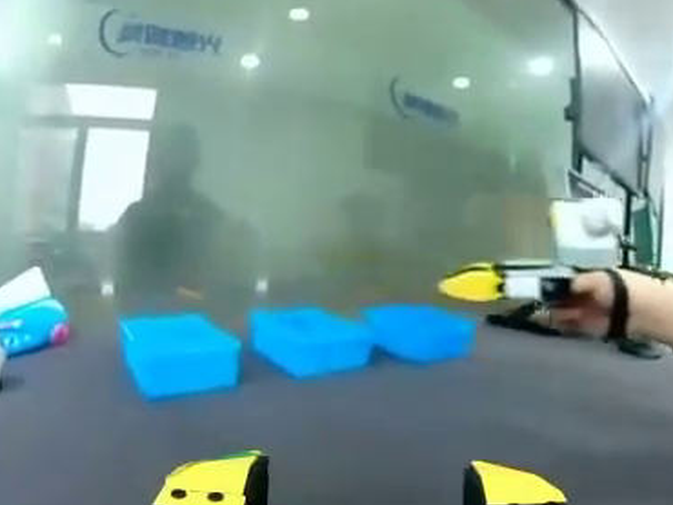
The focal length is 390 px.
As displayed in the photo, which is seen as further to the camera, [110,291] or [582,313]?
[110,291]

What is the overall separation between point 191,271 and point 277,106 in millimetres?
350

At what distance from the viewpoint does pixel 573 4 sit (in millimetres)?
1267

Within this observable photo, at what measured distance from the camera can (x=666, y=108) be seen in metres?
1.637

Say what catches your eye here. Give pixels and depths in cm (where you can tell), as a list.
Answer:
- tissue pack [26, 315]
- dark table [361, 404]: 38.9 cm
- glass wall [288, 97]

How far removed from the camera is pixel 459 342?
0.567 m

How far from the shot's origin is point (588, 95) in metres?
0.698

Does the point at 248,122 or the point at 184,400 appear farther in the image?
the point at 248,122

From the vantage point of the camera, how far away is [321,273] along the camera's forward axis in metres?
0.791

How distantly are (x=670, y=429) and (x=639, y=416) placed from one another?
0.048m

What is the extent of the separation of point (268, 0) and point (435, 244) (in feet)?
2.312

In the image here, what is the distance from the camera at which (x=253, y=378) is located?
0.449m

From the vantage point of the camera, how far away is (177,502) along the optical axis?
73mm

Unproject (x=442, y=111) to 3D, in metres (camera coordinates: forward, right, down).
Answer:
(0.941, 0.269, -0.377)

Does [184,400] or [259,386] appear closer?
[184,400]

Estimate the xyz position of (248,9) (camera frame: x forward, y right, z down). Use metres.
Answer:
(0.657, -0.187, -0.496)

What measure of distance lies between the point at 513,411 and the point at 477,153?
2.706 feet

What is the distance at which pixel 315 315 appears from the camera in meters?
0.617
